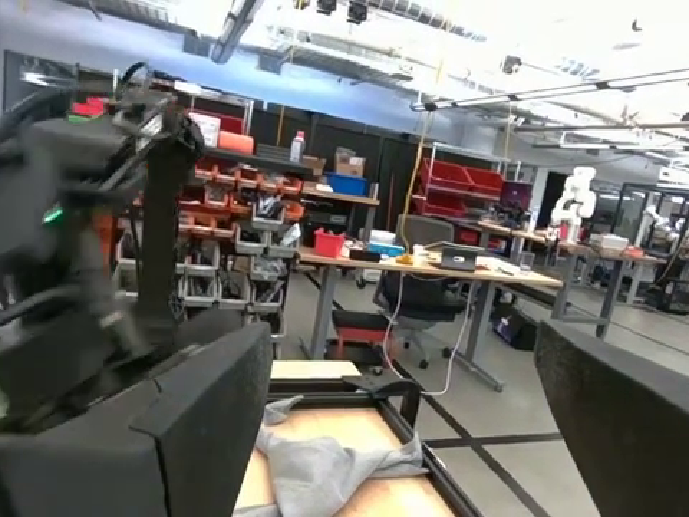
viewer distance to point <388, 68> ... 5.01 m
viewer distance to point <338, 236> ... 2.45 m
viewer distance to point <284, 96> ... 5.03 m
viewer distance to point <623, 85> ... 4.45 m
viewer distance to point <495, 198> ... 5.00 m
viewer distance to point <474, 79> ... 5.08 m
